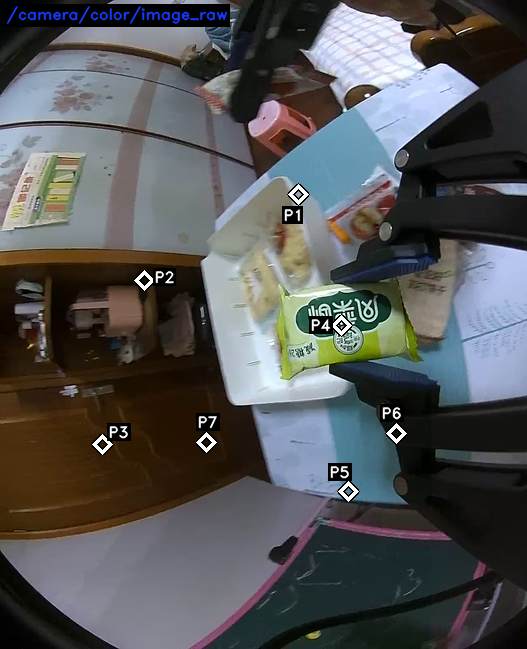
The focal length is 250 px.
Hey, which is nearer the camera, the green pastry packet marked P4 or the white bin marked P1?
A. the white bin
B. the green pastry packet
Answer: B
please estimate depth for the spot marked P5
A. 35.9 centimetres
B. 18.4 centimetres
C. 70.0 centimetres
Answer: A
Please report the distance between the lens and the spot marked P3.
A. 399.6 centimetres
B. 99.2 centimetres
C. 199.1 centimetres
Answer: B
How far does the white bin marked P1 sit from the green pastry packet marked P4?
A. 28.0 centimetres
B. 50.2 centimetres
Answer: A
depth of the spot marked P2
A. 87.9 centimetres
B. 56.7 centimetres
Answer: A
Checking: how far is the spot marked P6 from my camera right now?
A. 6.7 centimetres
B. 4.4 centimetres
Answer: A
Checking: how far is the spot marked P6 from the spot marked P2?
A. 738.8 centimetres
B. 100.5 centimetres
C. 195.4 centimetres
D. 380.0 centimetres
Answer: B
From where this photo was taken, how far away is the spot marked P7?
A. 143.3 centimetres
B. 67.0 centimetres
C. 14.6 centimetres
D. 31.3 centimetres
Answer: A
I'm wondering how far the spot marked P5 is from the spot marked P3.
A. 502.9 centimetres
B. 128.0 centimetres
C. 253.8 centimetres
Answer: B
